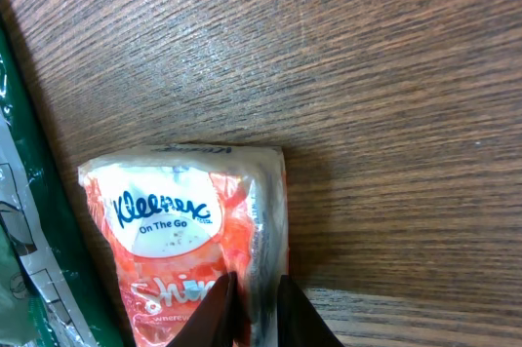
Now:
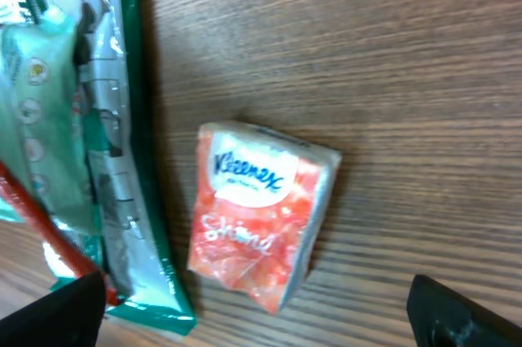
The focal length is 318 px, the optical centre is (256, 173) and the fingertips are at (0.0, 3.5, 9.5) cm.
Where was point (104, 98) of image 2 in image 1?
out of view
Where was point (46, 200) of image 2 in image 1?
out of view
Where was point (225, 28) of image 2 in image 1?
[119, 80]
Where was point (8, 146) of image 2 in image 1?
out of view
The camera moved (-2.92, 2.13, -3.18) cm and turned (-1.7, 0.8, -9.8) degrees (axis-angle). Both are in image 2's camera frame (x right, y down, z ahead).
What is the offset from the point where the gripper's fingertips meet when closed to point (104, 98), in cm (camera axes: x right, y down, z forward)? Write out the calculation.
In image 1: out of view, so can't triangulate
Estimated depth ≈ 15.5 cm
Right of the camera = (x - centre x) · depth / focal length = (104 - 256) · 15.5 / 318 = -7.4 cm
Down from the camera = (y - centre y) · depth / focal length = (98 - 173) · 15.5 / 318 = -3.7 cm
Offset = (right, down, depth) - fingertips = (-7.4, -3.7, 15.5) - (0.0, 3.5, 9.5) = (-7.4, -7.2, 6.0) cm
Would the fingertips close on that exact spot? no
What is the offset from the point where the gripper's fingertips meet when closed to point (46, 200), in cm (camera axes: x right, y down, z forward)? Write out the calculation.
In image 1: out of view, so can't triangulate
Estimated depth ≈ 16.5 cm
Right of the camera = (x - centre x) · depth / focal length = (46 - 256) · 16.5 / 318 = -10.9 cm
Down from the camera = (y - centre y) · depth / focal length = (200 - 173) · 16.5 / 318 = 1.4 cm
Offset = (right, down, depth) - fingertips = (-10.9, 1.4, 16.5) - (0.0, 3.5, 9.5) = (-10.9, -2.1, 7.0) cm
Would the fingertips close on that exact spot? no
